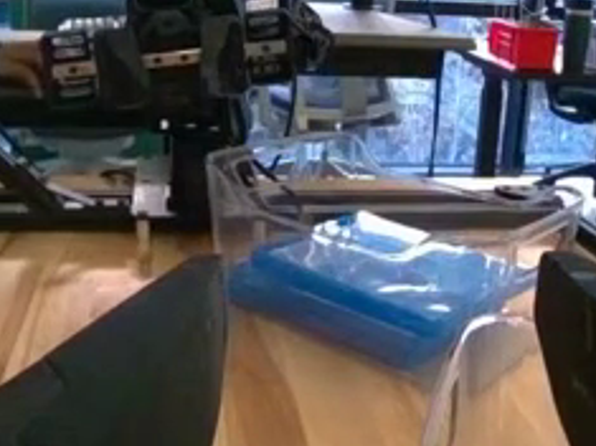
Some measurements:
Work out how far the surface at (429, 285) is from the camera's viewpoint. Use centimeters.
57.7 centimeters

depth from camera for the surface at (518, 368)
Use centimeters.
56.4 centimeters

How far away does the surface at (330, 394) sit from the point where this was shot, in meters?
0.520 meters

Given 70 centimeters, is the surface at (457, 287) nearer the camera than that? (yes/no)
yes

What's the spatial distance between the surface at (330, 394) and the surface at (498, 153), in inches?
102.4 inches

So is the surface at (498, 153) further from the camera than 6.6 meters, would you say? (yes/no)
no

